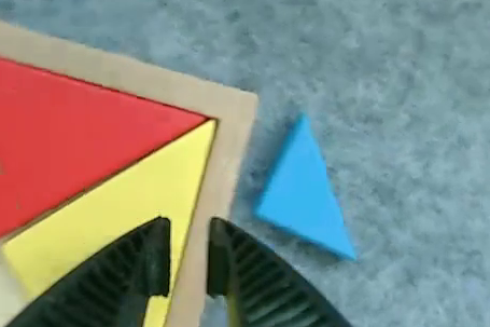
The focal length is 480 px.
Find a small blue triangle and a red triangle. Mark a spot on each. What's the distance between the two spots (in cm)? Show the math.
Small blue triangle: pixel (297, 200), depth ≈ 14.4 cm
Red triangle: pixel (27, 135), depth ≈ 13.6 cm
Gap across the image ≈ 8.0 cm
Depth gap = 14.4 - 13.6 = 0.8 cm
Distance = √(gap across the image² + depth gap²) = √(8.0² + 0.8²) = 8.0 cm
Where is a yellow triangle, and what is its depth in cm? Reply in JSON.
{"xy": [161, 186], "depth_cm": 14.0}
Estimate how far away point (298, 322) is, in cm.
9.0
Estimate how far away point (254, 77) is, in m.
0.156
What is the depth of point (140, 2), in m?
0.154
